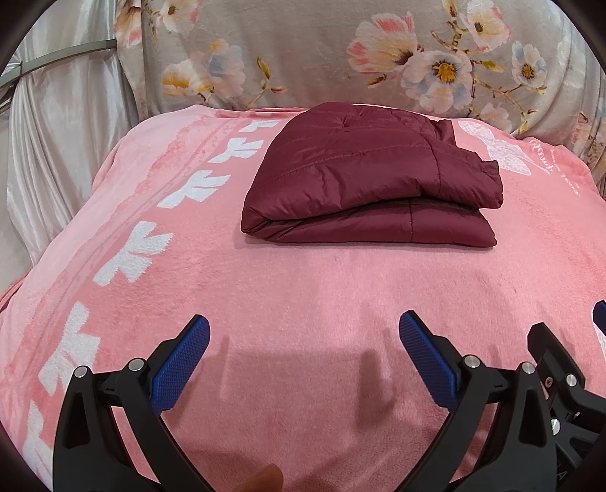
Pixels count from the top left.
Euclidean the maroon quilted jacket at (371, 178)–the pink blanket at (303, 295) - 103 mm
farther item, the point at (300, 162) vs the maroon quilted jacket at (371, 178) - the point at (300, 162)
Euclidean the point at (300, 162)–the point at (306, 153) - 13 mm
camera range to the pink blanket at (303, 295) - 161 mm
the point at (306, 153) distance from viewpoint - 204 mm
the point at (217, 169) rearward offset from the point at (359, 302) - 219 mm
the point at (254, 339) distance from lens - 137 mm
